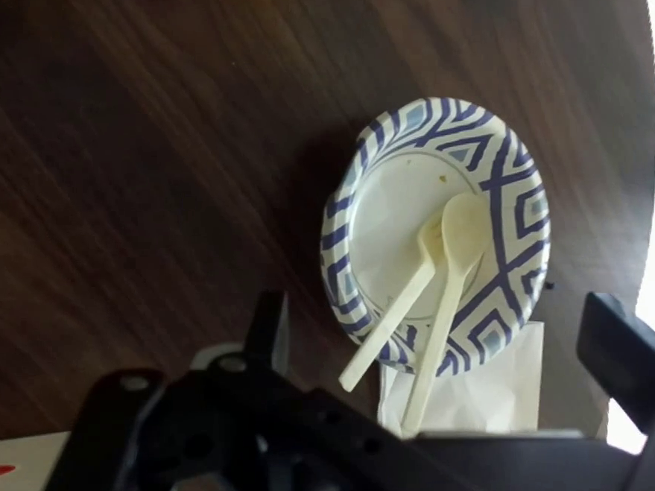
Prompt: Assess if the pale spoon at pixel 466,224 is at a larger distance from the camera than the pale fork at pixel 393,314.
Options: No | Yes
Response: Yes

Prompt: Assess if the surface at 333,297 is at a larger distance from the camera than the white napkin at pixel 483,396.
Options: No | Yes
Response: No

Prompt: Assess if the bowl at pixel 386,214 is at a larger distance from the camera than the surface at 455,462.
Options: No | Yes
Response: Yes

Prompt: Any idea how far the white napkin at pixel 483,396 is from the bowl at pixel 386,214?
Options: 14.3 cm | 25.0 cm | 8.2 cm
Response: 14.3 cm

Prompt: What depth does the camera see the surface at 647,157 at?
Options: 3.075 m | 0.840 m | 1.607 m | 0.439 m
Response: 0.439 m

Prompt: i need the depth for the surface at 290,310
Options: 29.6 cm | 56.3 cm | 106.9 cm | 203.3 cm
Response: 29.6 cm

